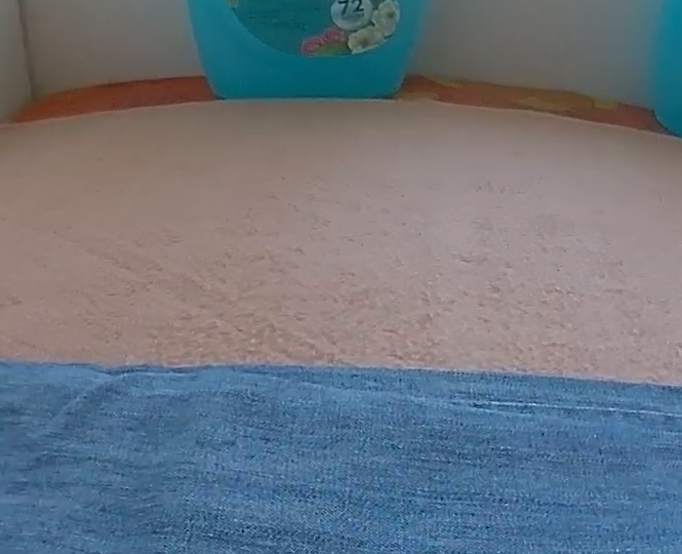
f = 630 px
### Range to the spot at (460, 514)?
Roughly 0.142 metres.

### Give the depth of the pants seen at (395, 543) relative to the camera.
Roughly 0.135 metres.

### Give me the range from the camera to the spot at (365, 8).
Roughly 0.392 metres.

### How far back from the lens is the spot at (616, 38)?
Roughly 0.450 metres.

